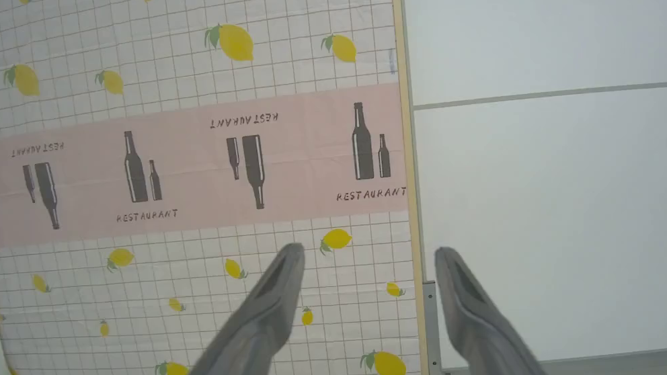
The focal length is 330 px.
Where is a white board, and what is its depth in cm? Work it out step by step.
Location: (604, 197)
Edge pixels: (600, 94), (620, 352)
Size in pixels = √((620 − 600)² + (352 − 94)²) = 259 px
True size ≈ 76.6 cm
Depth = focal length × true size ÷ size in pixels = 330 × 76.6 ÷ 259 = 97.6 cm
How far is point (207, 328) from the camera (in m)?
0.888
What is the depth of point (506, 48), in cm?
92.1
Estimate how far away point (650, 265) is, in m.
0.957
